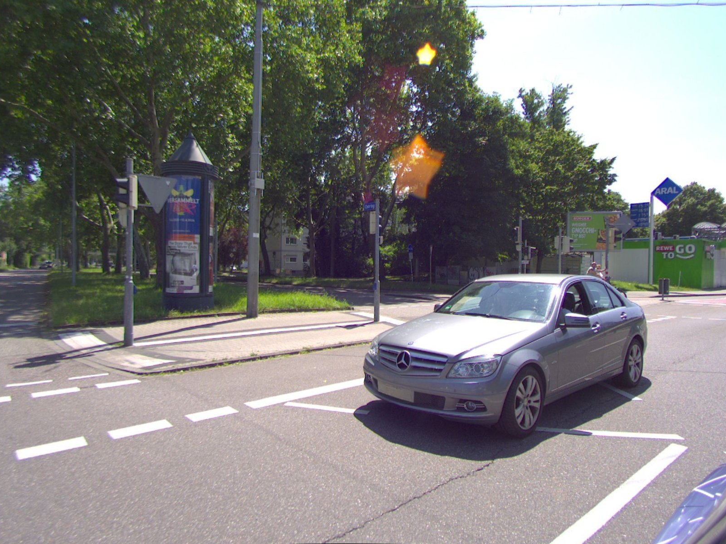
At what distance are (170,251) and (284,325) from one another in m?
4.53

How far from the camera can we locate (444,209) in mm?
32028

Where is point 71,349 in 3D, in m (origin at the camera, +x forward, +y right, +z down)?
(8.06, -5.33, 1.37)

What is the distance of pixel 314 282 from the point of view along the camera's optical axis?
35402 millimetres

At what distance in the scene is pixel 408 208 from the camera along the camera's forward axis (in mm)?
35161

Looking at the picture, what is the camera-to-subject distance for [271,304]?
14466 mm

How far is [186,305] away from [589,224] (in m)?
30.2

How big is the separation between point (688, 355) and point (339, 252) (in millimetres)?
41752

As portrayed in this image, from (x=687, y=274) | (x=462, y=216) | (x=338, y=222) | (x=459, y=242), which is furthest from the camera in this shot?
(x=338, y=222)

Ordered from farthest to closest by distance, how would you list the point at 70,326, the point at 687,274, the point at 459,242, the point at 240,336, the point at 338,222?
the point at 338,222, the point at 687,274, the point at 459,242, the point at 70,326, the point at 240,336

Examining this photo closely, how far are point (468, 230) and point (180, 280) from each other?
22630mm

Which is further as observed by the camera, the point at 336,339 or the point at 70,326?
the point at 70,326

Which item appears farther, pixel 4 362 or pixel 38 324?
pixel 38 324

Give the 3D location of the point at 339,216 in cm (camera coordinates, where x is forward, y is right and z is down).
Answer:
(4874, -259, -574)

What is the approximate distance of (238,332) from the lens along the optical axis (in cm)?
1028

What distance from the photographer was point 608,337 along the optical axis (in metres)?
5.30

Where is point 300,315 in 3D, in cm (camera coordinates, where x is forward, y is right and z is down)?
(1385, -195, 128)

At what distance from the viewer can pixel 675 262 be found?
37.0 metres

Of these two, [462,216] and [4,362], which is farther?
[462,216]

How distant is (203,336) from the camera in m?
9.70

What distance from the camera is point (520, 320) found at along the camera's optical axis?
4628mm

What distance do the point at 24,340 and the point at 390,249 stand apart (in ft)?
143

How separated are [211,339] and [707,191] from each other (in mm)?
97016
